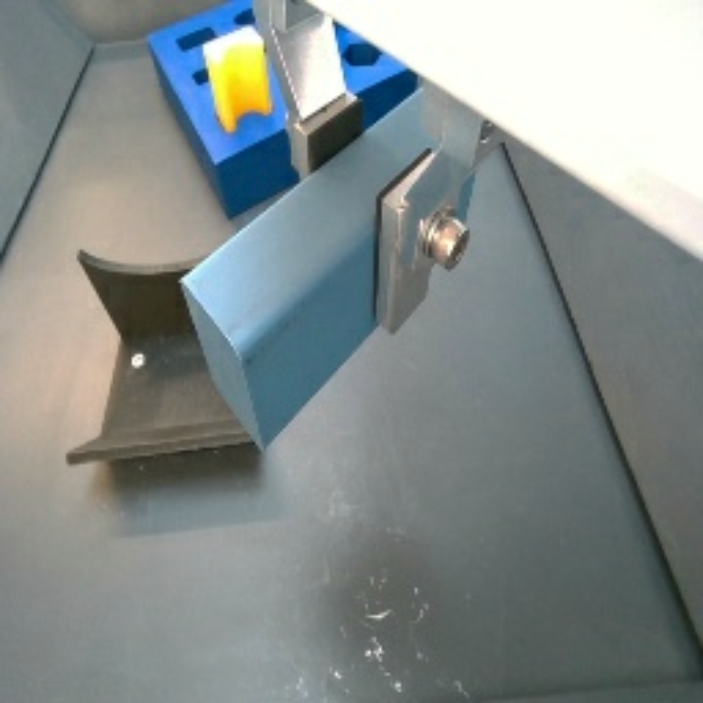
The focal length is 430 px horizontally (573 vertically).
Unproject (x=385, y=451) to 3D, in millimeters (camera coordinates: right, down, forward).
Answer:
(30, 53, 303)

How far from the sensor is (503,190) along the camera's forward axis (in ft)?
1.389

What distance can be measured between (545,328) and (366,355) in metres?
0.146

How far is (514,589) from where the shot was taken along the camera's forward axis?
25.8cm

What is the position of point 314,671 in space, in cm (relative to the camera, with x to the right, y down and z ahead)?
(-1.7, 13.8, 24.4)

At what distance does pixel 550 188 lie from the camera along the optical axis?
1.272 feet

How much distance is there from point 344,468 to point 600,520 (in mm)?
168

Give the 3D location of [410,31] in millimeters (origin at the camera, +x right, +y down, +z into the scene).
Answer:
(11, -41, 73)

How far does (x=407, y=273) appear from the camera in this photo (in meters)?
0.123

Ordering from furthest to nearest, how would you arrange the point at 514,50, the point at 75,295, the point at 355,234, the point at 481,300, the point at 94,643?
the point at 75,295 > the point at 481,300 > the point at 94,643 > the point at 355,234 > the point at 514,50

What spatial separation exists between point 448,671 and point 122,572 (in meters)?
0.207

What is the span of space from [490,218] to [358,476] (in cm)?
23.3

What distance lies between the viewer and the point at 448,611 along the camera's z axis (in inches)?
10.04

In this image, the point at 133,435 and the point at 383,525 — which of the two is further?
the point at 133,435

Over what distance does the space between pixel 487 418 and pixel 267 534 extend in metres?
0.166

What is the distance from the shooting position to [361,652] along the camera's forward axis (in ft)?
0.812

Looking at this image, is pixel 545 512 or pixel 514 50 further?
pixel 545 512

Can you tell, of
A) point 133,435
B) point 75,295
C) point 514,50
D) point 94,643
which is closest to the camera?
point 514,50

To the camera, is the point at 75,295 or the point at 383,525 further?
the point at 75,295

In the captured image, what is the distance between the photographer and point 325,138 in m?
0.128

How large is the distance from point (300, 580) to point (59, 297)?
0.975 feet

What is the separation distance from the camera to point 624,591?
254 mm

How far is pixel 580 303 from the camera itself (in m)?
0.338
